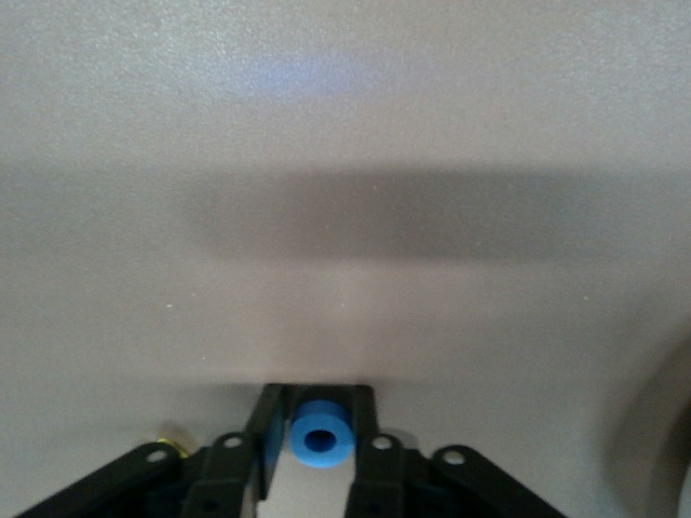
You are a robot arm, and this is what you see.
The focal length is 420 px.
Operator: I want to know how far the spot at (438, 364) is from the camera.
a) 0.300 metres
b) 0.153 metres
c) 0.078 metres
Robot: b) 0.153 metres
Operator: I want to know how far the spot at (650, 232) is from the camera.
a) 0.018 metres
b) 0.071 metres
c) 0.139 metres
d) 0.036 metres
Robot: c) 0.139 metres
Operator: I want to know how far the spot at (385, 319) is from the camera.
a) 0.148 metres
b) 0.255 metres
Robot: a) 0.148 metres
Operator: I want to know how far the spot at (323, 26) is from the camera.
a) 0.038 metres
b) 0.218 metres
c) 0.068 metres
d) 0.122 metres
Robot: d) 0.122 metres
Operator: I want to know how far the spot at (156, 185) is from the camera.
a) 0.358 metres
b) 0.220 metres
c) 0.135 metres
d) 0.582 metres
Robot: c) 0.135 metres
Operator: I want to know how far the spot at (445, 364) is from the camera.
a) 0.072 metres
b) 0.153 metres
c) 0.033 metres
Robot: b) 0.153 metres
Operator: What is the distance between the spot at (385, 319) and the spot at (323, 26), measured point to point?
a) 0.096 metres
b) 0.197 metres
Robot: a) 0.096 metres
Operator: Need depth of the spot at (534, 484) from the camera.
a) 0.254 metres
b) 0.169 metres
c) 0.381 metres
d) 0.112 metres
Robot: b) 0.169 metres
